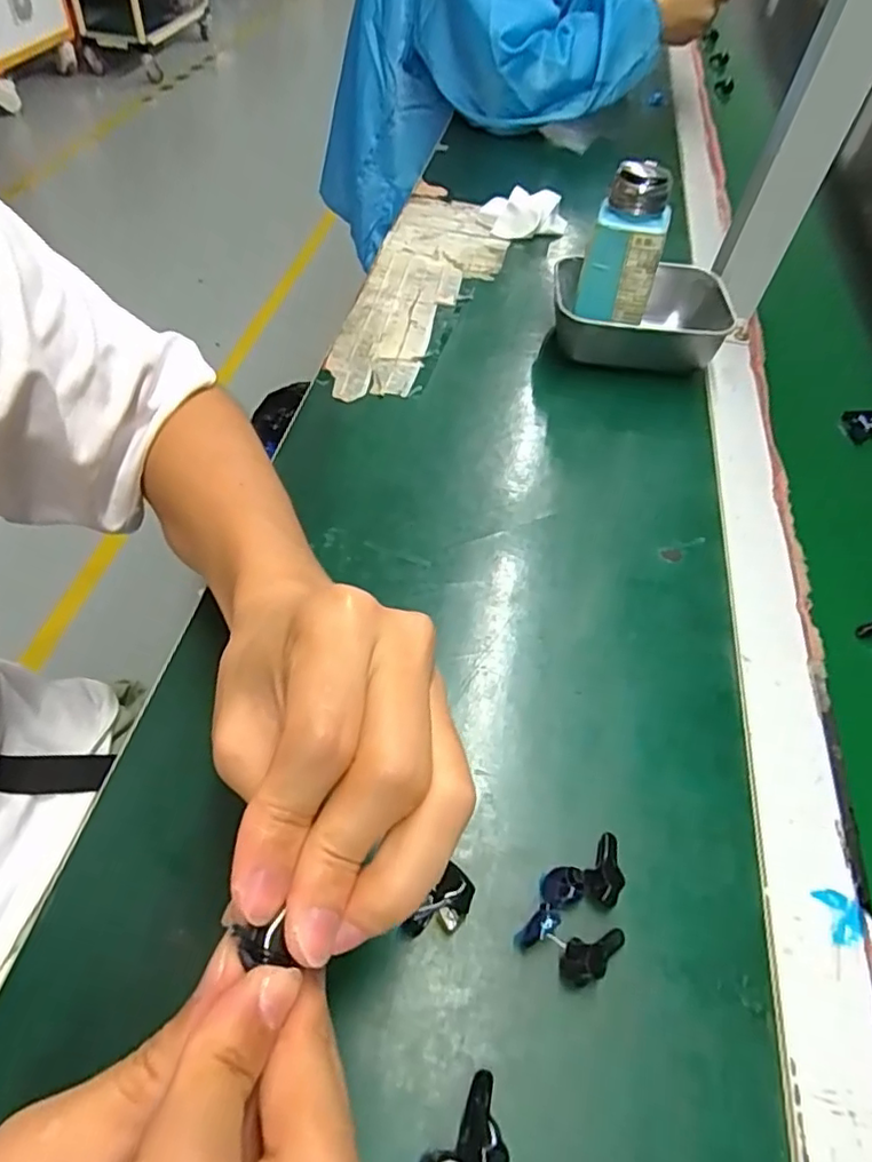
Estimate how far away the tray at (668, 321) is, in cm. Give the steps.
Endpoints: (553, 311), (735, 321)
Real size ≈ 14.5 cm
Size in the image = sqrt((735 - 553)^2 + (321 - 311)^2) = 182 px
Focal length ≈ 660 px
Distance from the camera = focal length * real size / size in the image = 660 * 14.5 / 182 = 52.6 cm
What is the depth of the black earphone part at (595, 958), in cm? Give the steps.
Endpoints: (563, 946), (623, 946)
Real size ≈ 2.4 cm
Size in the image = 623 - 563 = 60 px
Distance from the camera = focal length * real size / size in the image = 660 * 2.4 / 60 = 26.4 cm
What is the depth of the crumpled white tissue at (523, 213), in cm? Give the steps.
Endpoints: (479, 212), (560, 204)
Real size ≈ 8.3 cm
Size in the image = sqrt((560 - 479)^2 + (212 - 204)^2) = 81 px
Distance from the camera = focal length * real size / size in the image = 660 * 8.3 / 81 = 67.6 cm
